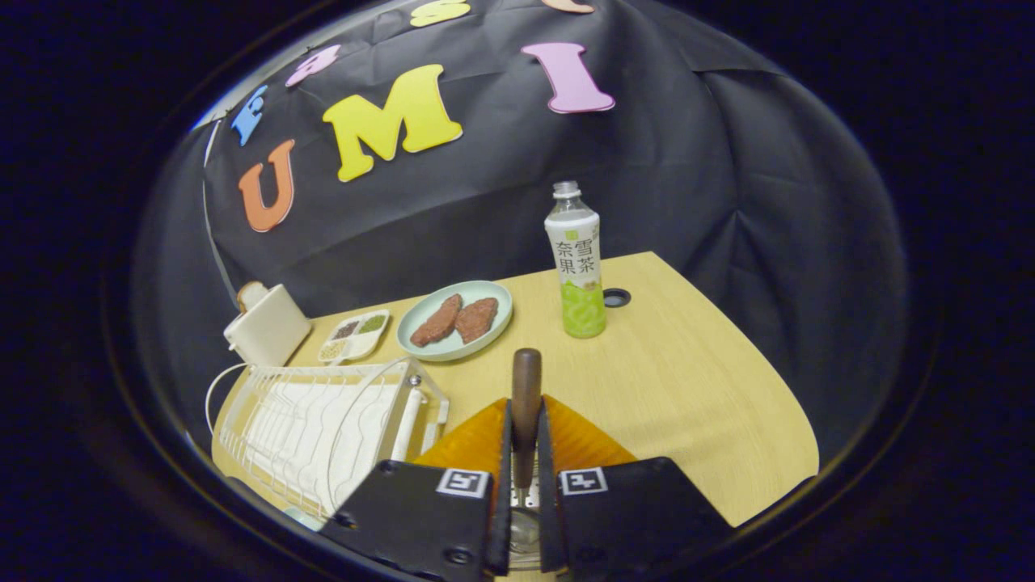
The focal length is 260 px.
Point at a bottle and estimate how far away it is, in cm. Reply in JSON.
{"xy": [577, 263], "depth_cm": 26.0}
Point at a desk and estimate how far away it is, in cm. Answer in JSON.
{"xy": [687, 380], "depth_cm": 23.2}
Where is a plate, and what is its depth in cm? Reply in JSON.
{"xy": [454, 319], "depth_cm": 40.2}
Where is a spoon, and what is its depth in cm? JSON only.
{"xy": [525, 404], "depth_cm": 12.0}
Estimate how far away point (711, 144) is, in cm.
42.0
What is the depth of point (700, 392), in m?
0.211
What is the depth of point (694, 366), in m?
0.244
